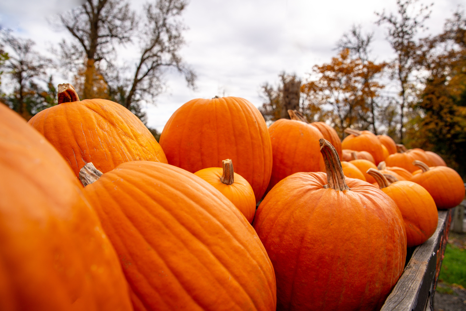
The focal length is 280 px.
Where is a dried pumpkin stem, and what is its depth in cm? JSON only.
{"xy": [332, 167], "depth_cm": 52.6}
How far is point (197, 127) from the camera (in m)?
0.634
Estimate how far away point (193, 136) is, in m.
0.633
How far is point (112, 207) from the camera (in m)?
0.321
